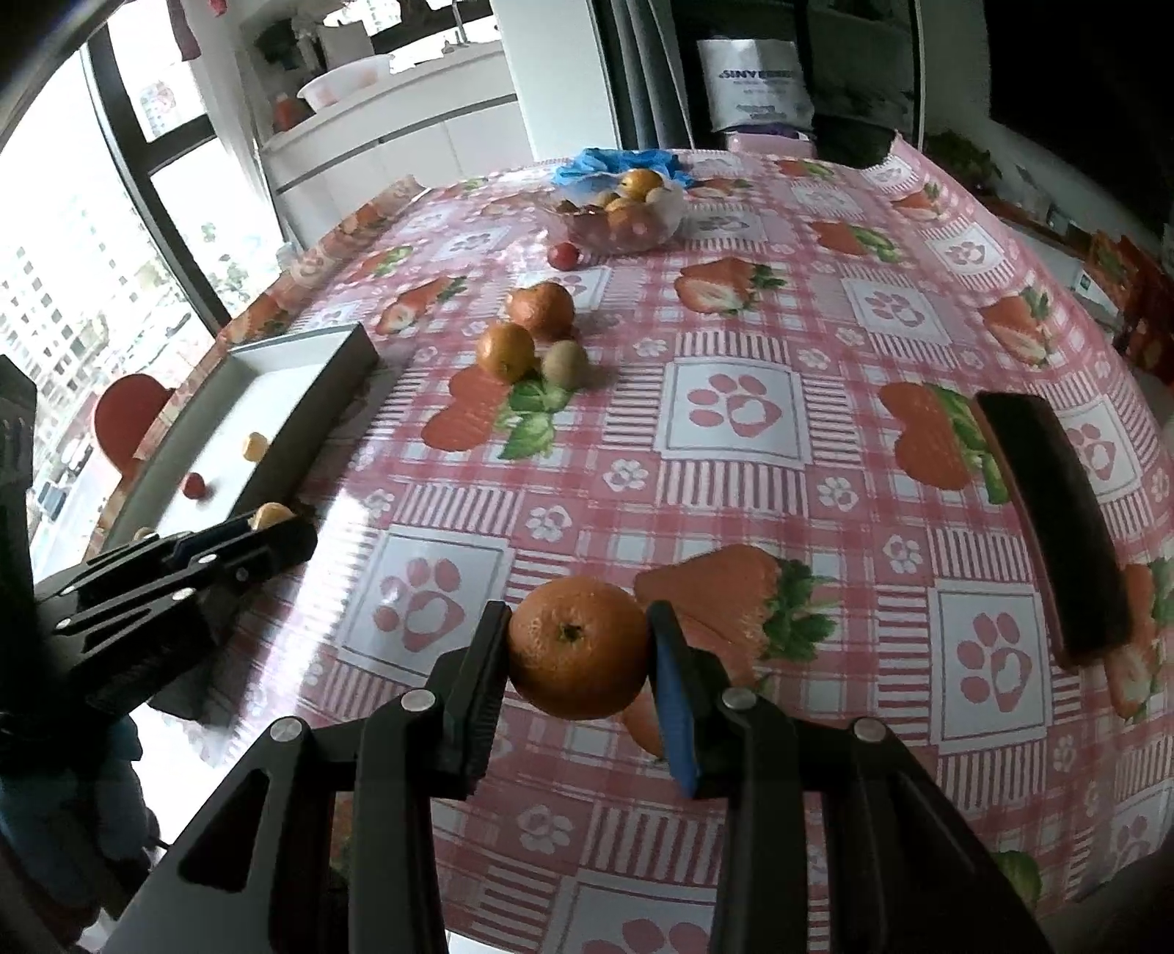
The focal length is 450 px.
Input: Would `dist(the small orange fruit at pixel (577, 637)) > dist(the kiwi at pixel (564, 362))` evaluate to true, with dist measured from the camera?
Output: no
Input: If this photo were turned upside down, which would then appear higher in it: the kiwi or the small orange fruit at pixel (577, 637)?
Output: the small orange fruit
